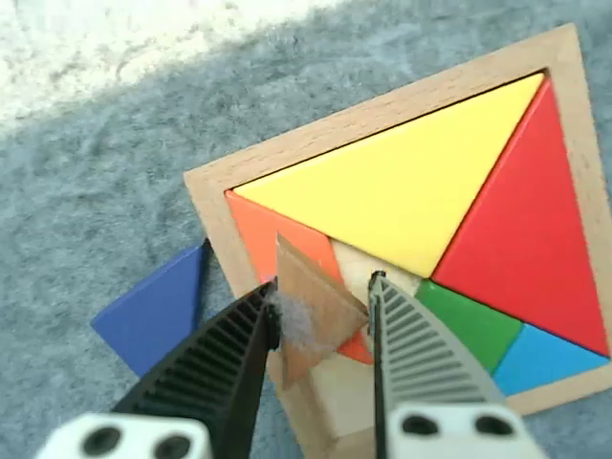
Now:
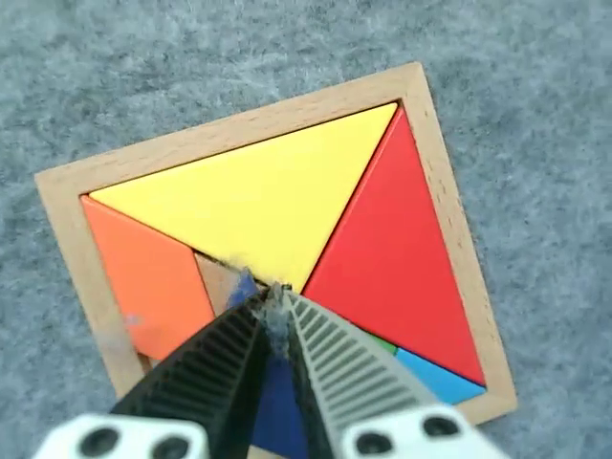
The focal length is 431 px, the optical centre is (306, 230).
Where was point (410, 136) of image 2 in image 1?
[555, 108]
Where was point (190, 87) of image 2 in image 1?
[320, 70]
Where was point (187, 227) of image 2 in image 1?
[325, 215]
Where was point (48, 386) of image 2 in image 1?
hidden
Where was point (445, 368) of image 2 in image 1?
[571, 338]
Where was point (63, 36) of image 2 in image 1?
[196, 29]
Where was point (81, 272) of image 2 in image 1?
[232, 259]
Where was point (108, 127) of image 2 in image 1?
[242, 119]
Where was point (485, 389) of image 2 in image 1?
[608, 360]
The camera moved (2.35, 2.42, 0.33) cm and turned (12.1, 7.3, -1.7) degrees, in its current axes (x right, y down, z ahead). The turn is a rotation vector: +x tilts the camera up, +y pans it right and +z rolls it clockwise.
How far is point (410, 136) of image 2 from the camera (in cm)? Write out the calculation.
Same point in image 1: (555, 108)
Lens distortion: small
With the camera's turn undone = (555, 108) rotated by (-12.1, -7.3, 1.7) degrees = (482, 212)
Shift in y = 212 − 136 = 76 px
Pixels from centre = 212 − 230 = -18 px
Depth = (focal length × move down − pixels from centre × move ahead) / shift = (431 × 2.42 − (-18) × 0.33) / 76 = (1043.02 − (-5.94)) / 76 = 1048.96 / 76 = 13.8 cm
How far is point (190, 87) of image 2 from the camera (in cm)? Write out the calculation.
Same point in image 1: (320, 70)
Lens distortion: small
With the camera's turn undone = (320, 70) rotated by (-12.1, -7.3, 1.7) degrees = (269, 167)
Shift in y = 167 − 87 = 80 px
Pixels from centre = 167 − 230 = -63 px
Depth = (focal length × move down − pixels from centre × move ahead) / shift = (431 × 2.42 − (-63) × 0.33) / 80 = (1043.02 − (-20.79)) / 80 = 1063.81 / 80 = 13.3 cm
